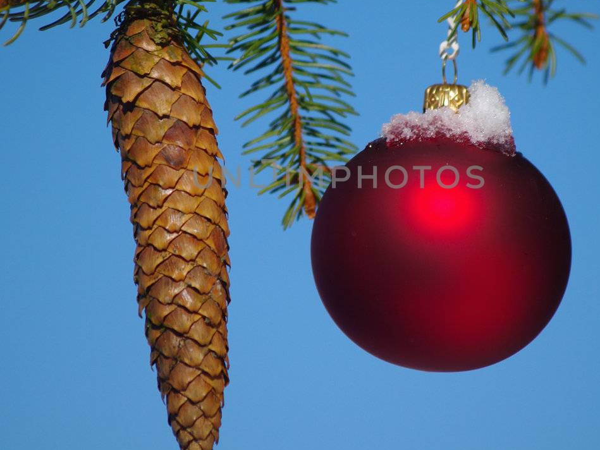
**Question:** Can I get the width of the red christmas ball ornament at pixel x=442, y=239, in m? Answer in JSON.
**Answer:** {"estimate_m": 0.068}

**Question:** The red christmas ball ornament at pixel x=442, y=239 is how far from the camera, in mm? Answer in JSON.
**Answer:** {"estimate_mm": 358}

